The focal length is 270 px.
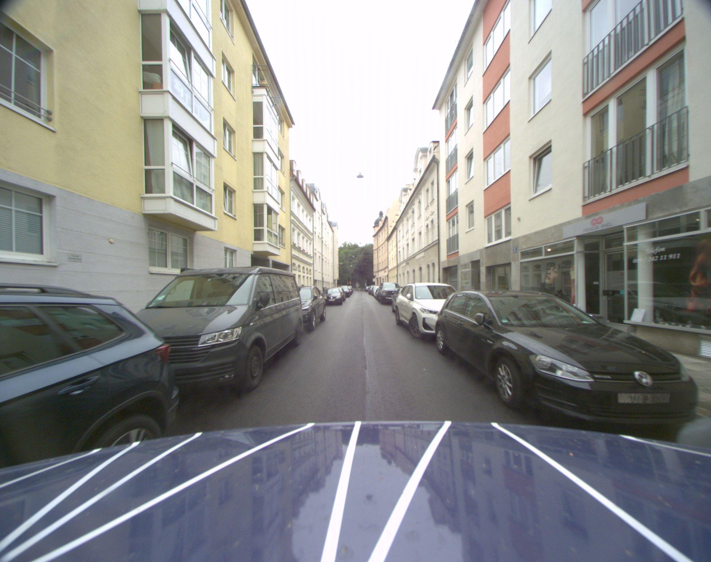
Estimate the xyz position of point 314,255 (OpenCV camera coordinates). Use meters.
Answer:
(-4.93, -3.04, 32.22)

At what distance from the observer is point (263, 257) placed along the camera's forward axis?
50.6ft

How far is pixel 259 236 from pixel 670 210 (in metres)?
16.7

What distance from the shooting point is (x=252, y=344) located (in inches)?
157

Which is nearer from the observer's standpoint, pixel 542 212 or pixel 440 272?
pixel 542 212

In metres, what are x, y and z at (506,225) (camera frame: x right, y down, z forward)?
(6.17, -2.25, 10.87)

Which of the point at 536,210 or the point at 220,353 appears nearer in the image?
the point at 220,353

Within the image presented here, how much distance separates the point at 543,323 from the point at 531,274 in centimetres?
599

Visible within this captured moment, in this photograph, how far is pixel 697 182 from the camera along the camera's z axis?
4625 millimetres

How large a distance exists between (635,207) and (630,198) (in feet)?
0.80

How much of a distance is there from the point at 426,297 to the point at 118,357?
9357 millimetres

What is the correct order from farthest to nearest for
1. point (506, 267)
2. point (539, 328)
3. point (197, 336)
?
point (506, 267) → point (539, 328) → point (197, 336)

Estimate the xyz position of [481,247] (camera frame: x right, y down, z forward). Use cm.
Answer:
(615, -160, 1292)

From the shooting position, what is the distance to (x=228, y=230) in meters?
11.5

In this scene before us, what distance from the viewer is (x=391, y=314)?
14482 mm

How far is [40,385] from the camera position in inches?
59.9

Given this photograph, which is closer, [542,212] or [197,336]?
[197,336]

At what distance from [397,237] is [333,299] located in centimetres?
2372

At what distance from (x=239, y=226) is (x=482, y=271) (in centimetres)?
1174

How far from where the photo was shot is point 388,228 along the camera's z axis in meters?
59.3

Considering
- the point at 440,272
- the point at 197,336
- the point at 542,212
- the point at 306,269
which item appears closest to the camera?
the point at 197,336

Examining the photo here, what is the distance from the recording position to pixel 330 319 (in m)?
13.2

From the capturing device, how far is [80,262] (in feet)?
18.0
